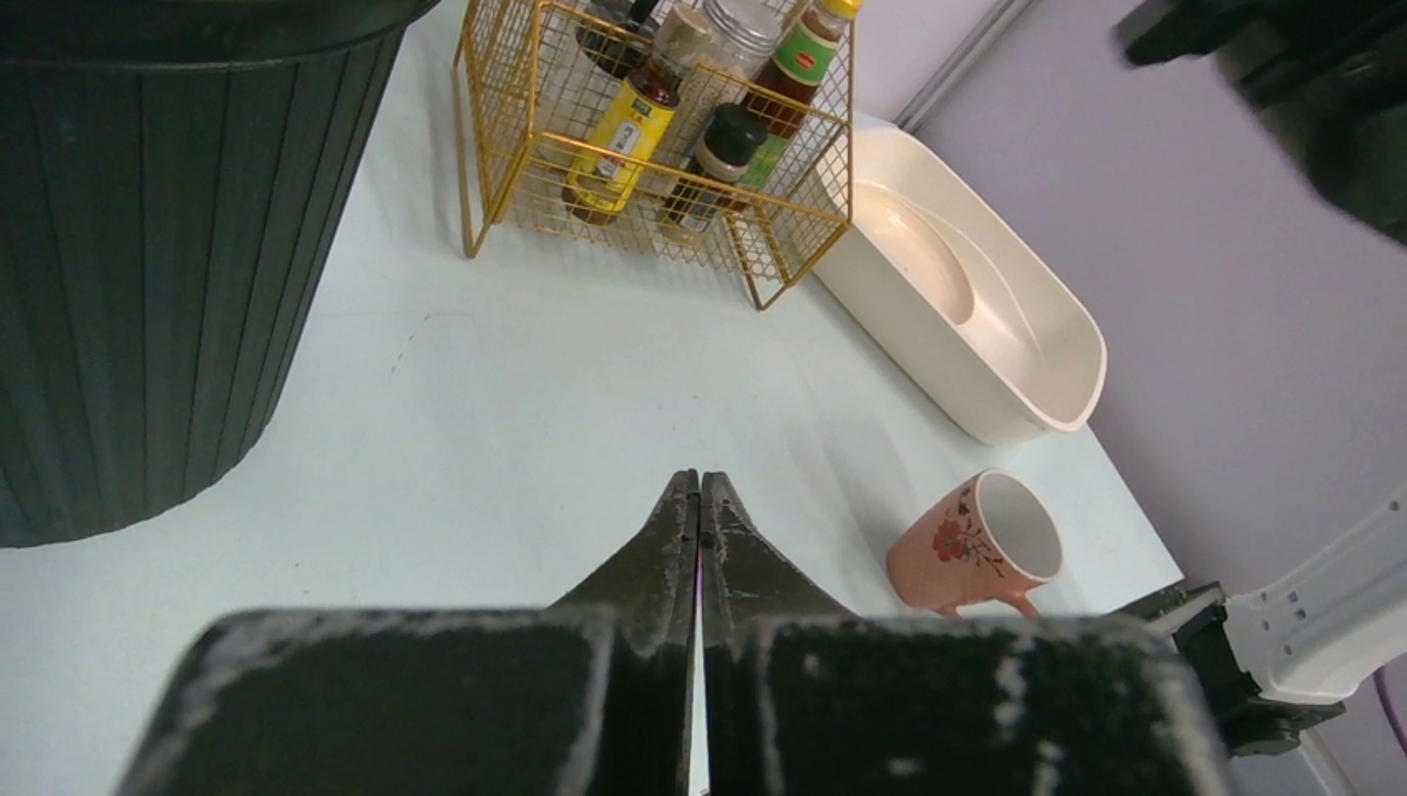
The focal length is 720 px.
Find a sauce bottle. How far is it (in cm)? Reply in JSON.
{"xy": [628, 133], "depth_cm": 45.7}
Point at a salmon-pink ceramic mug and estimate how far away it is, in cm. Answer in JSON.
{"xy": [974, 554], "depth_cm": 46.0}
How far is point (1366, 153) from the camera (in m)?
0.17
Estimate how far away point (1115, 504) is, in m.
0.77
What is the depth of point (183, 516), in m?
0.32
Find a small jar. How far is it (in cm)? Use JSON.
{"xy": [735, 133], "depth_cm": 48.8}
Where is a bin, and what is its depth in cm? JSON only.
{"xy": [188, 115], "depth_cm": 15.0}
